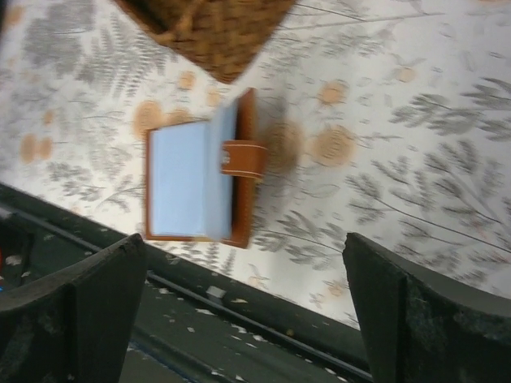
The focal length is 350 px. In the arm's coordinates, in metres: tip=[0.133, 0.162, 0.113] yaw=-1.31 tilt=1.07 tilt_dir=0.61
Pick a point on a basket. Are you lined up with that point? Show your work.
Basket: at (216, 30)
Spot straight below the gripper: (330, 237)
Gap right in the image ~ -0.056 m
Gap up in the image ~ 0.140 m
Image right, in the arm's axes = (cos(yaw), sin(yaw)) = (cos(-1.31), sin(-1.31)) = (0.258, -0.966)
Image up, in the arm's axes = (-sin(yaw), cos(yaw)) = (0.966, 0.258)
Move = gap right * image right + gap up * image up = -0.056 * (0.258, -0.966) + 0.140 * (0.966, 0.258) = (0.121, 0.090) m
Goal = tip + move = (0.133, 0.162) + (0.121, 0.090) = (0.254, 0.252) m
Length of the move = sqrt(0.121**2 + 0.090**2) = 0.151 m
Lined up (within 0.02 m)? 0.151 >= 0.02, so no
